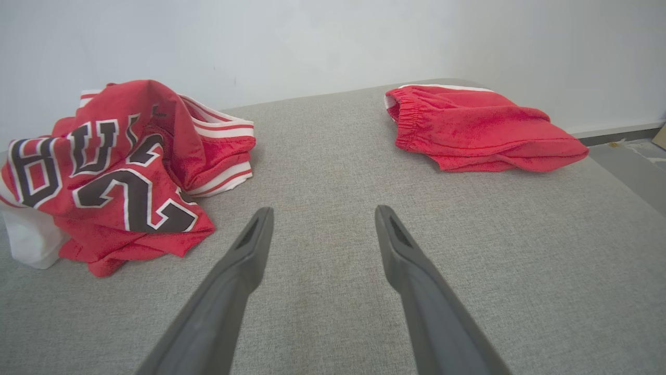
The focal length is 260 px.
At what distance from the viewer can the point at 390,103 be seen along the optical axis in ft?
0.994

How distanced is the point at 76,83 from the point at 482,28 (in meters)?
0.880

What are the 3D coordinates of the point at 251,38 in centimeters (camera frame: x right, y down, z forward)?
(-16.6, -33.9, 50.6)

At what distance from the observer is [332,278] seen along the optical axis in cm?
19.2

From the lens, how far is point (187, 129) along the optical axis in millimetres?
211

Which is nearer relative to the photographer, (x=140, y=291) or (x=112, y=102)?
(x=112, y=102)

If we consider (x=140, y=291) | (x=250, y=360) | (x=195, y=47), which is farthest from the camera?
(x=195, y=47)

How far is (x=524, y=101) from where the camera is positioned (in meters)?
0.653

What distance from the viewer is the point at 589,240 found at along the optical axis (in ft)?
0.643

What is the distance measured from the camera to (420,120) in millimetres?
239

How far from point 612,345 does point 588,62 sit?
2.573ft

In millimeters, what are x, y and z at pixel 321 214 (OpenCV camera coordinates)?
(-11, 7, 231)

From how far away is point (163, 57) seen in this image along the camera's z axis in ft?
1.670

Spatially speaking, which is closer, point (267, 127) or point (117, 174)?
point (117, 174)

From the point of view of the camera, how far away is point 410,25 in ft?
1.705

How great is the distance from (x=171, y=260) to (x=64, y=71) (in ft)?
2.002

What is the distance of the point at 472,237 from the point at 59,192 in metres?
0.304

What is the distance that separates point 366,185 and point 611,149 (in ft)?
3.274

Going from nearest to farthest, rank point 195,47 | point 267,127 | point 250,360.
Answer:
point 250,360 → point 267,127 → point 195,47

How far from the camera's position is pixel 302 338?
167mm

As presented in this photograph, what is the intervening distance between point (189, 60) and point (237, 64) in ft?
0.320

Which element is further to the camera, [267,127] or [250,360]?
[267,127]

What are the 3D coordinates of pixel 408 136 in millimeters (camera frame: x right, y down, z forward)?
(74, -70, 254)
